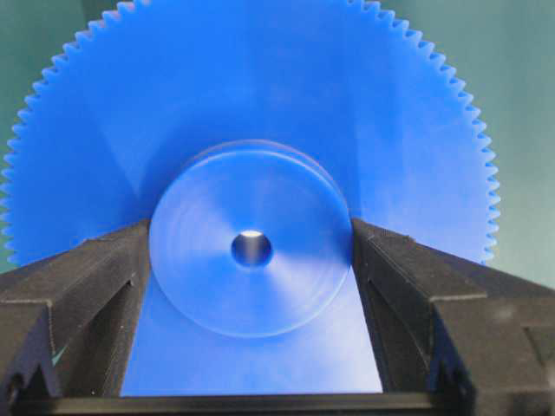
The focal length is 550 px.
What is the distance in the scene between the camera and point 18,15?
285mm

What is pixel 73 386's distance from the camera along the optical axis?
0.124 meters

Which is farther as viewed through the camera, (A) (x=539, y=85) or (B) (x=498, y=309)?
(A) (x=539, y=85)

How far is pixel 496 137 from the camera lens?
29.9cm

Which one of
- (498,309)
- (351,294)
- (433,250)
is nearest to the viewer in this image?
(498,309)

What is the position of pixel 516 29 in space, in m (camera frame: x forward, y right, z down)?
(0.283, 0.128, -0.090)

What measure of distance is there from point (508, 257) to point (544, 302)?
0.234 m

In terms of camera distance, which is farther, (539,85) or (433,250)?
(539,85)

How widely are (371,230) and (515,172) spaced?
194 millimetres

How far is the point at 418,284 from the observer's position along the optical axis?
0.341 ft

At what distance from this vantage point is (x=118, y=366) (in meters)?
0.137

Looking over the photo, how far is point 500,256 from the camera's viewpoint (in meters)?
0.308

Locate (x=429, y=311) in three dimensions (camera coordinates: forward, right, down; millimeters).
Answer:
(97, 29, 19)

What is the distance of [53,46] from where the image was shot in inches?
11.24

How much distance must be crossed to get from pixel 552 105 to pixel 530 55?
3.0cm

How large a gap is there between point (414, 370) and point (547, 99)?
8.87 inches

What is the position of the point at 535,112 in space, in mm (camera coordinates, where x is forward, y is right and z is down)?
(294, 144, -49)

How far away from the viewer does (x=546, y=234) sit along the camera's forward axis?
0.303 metres

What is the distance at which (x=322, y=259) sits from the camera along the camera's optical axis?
16.1 cm

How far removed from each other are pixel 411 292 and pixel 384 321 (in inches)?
1.23

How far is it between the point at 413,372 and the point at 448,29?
0.214m

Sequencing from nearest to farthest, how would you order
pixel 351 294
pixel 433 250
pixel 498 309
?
pixel 498 309, pixel 433 250, pixel 351 294

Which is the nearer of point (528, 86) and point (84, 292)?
point (84, 292)
